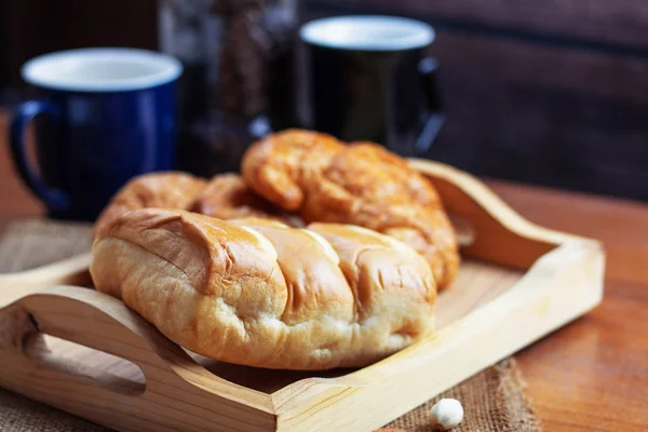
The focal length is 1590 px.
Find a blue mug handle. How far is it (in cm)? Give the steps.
Location: (22, 154)
Endpoints: (22, 104), (48, 206)
Apparent size = sqrt((48 - 22)^2 + (206 - 104)^2) = 105 px
Actual size: about 5.8 cm
Depth = focal length * actual size / apparent size = 1590 * 5.8 / 105 = 87.8 cm
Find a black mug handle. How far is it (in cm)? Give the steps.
Location: (431, 105)
Endpoints: (427, 150), (431, 57)
Apparent size = sqrt((431 - 427)^2 + (150 - 57)^2) = 93 px
Actual size: about 5.6 cm
Depth = focal length * actual size / apparent size = 1590 * 5.6 / 93 = 95.7 cm
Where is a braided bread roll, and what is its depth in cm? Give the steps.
Location: (266, 286)
Endpoints: (94, 260), (431, 312)
Apparent size = sqrt((431 - 94)^2 + (312 - 260)^2) = 341 px
Actual size: about 14.4 cm
Depth = focal length * actual size / apparent size = 1590 * 14.4 / 341 = 67.1 cm
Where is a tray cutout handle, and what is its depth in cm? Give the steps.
Location: (84, 363)
Endpoints: (23, 341), (145, 386)
Apparent size = sqrt((145 - 23)^2 + (386 - 341)^2) = 130 px
Actual size: about 5.7 cm
Depth = focal length * actual size / apparent size = 1590 * 5.7 / 130 = 69.7 cm
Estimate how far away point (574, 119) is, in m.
1.12
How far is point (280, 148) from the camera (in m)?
0.80
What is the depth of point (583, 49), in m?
1.10
